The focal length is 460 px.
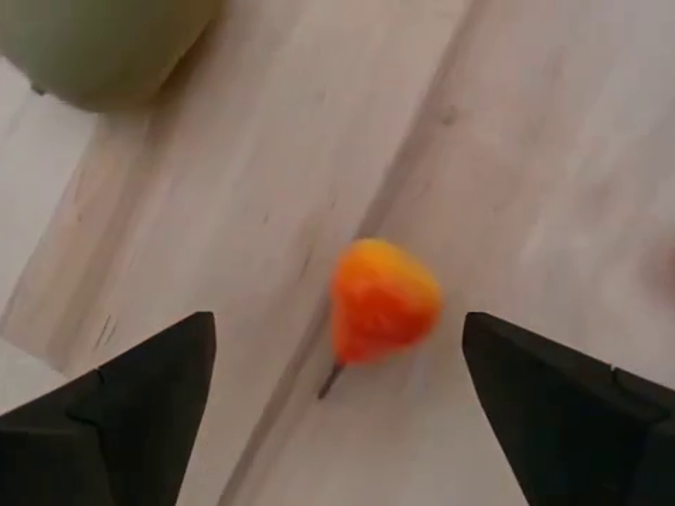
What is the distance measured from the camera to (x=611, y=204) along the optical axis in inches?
5.49

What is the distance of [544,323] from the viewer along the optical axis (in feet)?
0.449

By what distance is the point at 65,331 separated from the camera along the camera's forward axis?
137mm

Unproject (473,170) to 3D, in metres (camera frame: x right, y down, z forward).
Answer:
(0.040, -0.025, 0.140)

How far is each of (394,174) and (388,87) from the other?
0.027 metres

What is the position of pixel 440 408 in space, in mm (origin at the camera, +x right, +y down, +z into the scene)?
(30, 46, 135)

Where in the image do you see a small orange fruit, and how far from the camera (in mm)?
(380, 298), 111 mm

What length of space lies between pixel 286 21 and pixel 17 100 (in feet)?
0.305

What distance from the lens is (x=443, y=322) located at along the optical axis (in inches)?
5.40

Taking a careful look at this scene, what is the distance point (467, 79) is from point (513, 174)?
0.107 feet

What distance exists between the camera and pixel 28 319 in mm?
138

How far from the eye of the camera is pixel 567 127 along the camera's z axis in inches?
5.56

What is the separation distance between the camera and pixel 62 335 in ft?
0.450

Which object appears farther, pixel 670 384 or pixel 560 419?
pixel 670 384

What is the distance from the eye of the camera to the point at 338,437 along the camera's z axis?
0.442 ft

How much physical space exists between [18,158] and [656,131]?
0.199 m

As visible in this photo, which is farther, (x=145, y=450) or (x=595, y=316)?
(x=595, y=316)
